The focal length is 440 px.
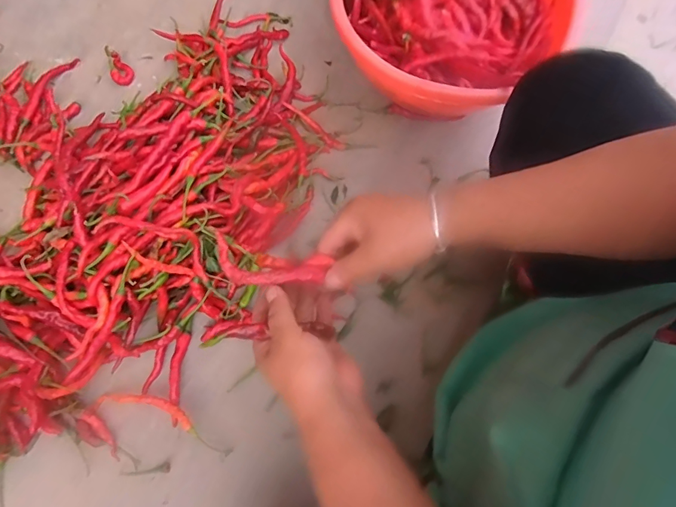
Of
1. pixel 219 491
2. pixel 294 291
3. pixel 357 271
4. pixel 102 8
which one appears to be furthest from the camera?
pixel 102 8

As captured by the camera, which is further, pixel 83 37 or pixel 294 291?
pixel 83 37

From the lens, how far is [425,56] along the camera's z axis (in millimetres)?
529

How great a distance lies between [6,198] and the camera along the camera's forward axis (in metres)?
0.581

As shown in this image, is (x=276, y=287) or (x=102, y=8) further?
(x=102, y=8)

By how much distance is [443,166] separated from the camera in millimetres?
620

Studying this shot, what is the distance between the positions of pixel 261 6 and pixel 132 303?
531mm

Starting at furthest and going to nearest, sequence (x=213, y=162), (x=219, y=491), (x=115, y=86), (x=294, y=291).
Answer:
1. (x=115, y=86)
2. (x=213, y=162)
3. (x=219, y=491)
4. (x=294, y=291)

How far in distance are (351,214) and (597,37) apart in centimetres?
91.1

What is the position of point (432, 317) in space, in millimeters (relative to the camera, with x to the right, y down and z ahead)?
(119, 81, 553)

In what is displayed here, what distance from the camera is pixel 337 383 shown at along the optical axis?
1.057ft

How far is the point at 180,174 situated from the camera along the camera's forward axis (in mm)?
516

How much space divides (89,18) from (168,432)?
65.3cm

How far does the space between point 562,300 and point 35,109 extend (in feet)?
2.317

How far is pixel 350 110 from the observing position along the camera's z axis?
66.3 centimetres

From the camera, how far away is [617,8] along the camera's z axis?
3.051ft

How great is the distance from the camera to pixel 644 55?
960mm

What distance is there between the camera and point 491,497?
29.5 centimetres

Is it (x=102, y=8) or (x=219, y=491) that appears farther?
(x=102, y=8)

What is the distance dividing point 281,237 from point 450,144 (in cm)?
27.2

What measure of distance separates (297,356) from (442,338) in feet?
0.908

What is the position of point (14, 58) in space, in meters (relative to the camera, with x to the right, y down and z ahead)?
(-0.483, -0.291, 0.658)

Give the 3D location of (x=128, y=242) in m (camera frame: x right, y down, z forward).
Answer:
(-0.223, -0.012, 0.470)
